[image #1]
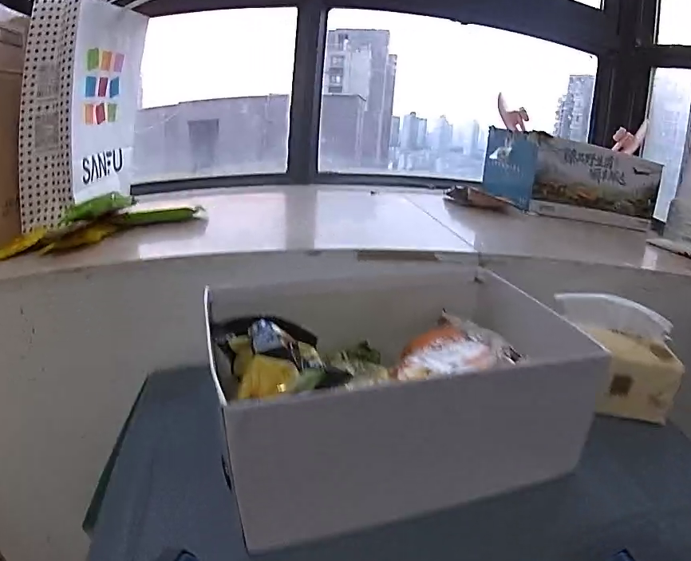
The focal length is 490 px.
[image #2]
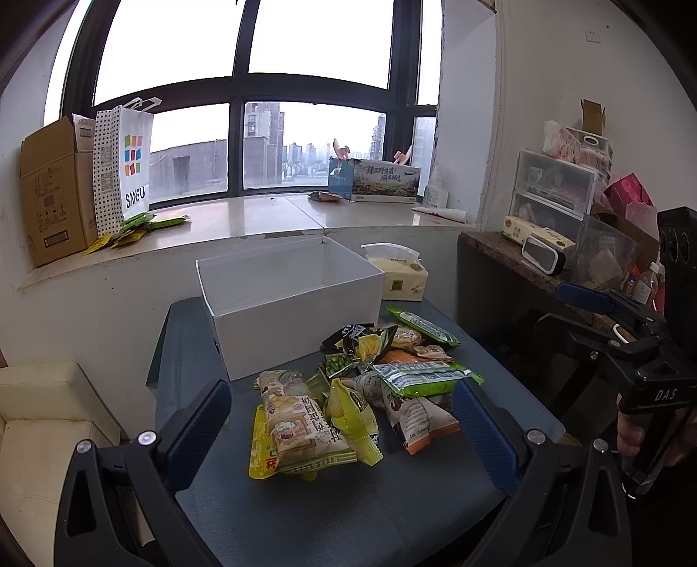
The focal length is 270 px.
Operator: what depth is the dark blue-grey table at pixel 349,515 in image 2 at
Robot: approximately 22.2 centimetres
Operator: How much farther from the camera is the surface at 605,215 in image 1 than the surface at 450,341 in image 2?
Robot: 43.8 centimetres
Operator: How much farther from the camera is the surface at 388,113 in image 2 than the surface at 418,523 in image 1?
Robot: 70.0 centimetres
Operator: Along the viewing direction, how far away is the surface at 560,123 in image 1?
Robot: approximately 109.4 centimetres
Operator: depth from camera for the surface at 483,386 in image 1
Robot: approximately 30.3 centimetres
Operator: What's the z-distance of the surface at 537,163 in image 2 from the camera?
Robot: approximately 69.5 centimetres
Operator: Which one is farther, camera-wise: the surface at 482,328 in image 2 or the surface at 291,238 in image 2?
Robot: the surface at 482,328 in image 2
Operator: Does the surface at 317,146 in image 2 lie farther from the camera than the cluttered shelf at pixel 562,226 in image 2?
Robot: yes
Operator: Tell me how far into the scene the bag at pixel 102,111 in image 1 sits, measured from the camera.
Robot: approximately 79.1 centimetres
